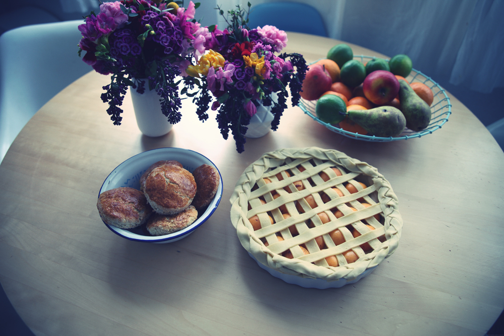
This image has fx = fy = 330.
Let's figure out how wide the flower bouquet at (242, 73) is. Use cm. Tell me briefly.
Probably around 26.1 cm.
Let's figure out how wide the white bowl at (133, 180) is. Use cm. Tell me briefly.
Probably around 21.7 cm.
Let's figure out how wide the green pear at (379, 120) is. Use cm. Tell me briefly.
Probably around 6.0 cm.
